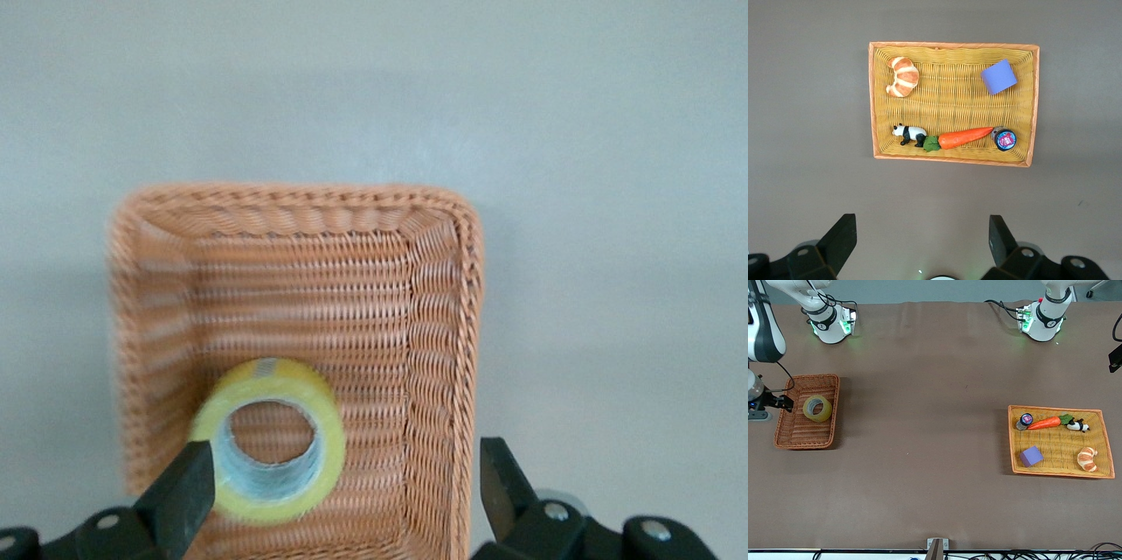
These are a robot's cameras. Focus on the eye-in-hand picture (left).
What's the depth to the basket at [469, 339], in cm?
31.0 cm
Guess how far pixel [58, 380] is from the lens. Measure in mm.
326 mm
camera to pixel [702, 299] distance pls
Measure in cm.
38.2 cm
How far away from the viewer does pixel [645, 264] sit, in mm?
371 mm
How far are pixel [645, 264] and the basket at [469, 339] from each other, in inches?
7.0 in
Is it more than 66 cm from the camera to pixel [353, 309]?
No
